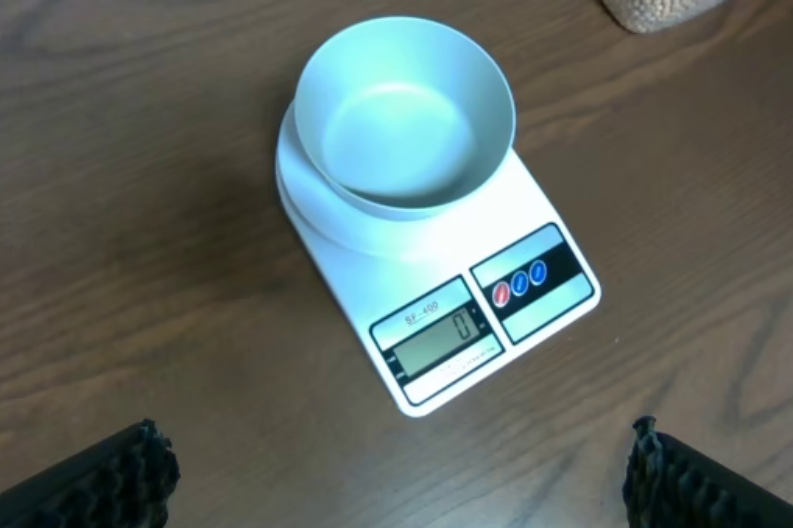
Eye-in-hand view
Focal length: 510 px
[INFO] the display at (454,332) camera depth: 12in
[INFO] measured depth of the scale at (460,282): 12in
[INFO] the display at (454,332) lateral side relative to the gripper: right
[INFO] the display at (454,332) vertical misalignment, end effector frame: down: 4in
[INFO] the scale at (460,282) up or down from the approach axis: down
